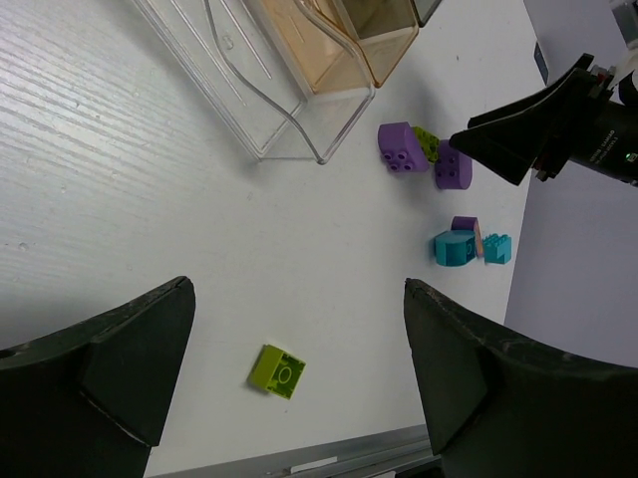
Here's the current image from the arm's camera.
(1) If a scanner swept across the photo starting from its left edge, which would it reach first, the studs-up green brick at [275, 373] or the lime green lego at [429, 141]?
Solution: The studs-up green brick
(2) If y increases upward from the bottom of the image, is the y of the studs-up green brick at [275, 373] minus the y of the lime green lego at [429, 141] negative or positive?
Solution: Negative
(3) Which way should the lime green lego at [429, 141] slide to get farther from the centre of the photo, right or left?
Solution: Right
